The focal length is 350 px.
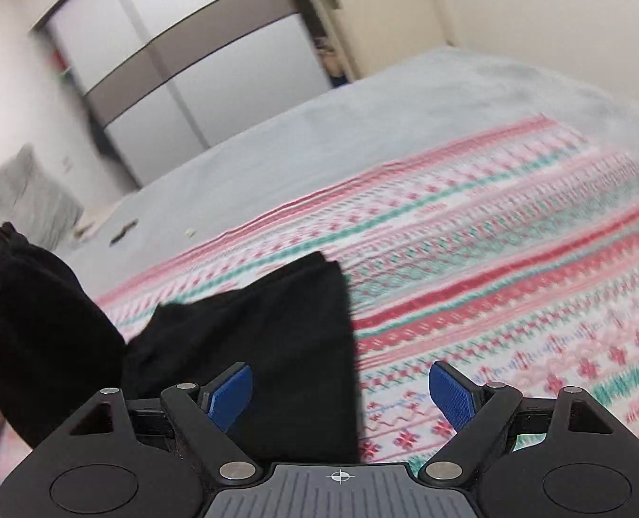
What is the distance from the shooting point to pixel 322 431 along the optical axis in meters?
0.217

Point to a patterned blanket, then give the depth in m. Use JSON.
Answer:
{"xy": [553, 287], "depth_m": 0.245}

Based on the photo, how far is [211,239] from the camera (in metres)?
0.599

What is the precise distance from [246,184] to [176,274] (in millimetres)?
283

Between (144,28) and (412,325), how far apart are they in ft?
7.396

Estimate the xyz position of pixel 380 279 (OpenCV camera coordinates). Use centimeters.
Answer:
(5.9, 2.0, 33.9)

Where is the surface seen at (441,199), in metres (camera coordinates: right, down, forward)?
(0.144, -0.073, 0.399)

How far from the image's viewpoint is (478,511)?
4.2cm

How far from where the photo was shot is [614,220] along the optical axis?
0.258m

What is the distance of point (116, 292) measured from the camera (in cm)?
63.3

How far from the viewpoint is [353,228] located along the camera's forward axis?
43.1 cm

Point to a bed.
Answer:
(266, 146)

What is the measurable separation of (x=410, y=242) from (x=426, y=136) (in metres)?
0.295

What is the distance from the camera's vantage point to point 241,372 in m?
0.117

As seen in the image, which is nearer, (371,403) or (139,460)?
(139,460)

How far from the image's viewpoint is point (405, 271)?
0.331 m

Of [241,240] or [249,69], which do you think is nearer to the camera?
[241,240]

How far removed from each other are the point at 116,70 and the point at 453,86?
6.721 feet

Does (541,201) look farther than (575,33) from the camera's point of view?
No
